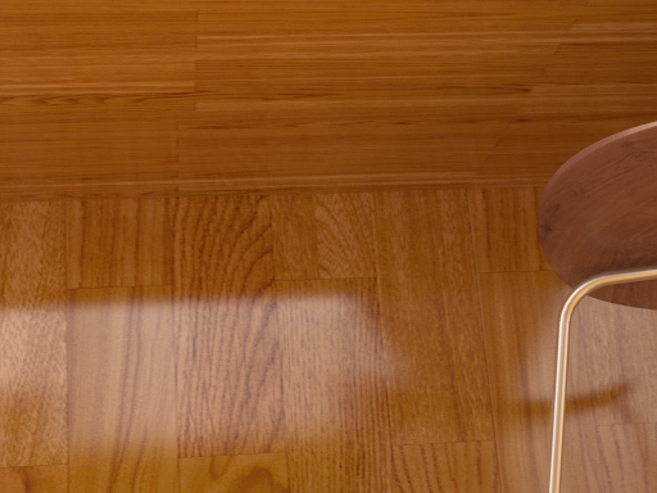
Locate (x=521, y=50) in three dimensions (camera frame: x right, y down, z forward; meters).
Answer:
(0.17, -0.18, 1.04)

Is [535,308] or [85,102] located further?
[535,308]

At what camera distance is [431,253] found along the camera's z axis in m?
1.33

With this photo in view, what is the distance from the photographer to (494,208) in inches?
53.5

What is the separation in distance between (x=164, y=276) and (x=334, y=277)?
0.19 m

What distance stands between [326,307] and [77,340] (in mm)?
280

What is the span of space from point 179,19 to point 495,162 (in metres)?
0.48

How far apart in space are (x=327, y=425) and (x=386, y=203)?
0.90ft

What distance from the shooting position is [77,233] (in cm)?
128

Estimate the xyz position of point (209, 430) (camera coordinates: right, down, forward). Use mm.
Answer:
(-130, 201, 1232)

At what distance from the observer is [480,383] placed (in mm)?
1286

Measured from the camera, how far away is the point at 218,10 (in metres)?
0.93

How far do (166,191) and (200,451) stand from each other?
296 mm

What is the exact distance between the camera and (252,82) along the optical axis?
1.05 metres

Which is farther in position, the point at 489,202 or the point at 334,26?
the point at 489,202

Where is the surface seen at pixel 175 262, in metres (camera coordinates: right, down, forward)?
(-0.17, 0.02, 1.29)

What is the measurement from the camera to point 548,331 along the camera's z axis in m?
1.32

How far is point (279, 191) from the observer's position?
1.32 meters

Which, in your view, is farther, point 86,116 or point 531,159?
point 531,159

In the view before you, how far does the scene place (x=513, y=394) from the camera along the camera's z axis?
50.6 inches

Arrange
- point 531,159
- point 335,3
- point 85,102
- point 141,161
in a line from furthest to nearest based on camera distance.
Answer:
point 531,159
point 141,161
point 85,102
point 335,3

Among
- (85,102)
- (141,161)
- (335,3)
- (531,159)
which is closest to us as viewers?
(335,3)

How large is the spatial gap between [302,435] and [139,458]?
18 centimetres
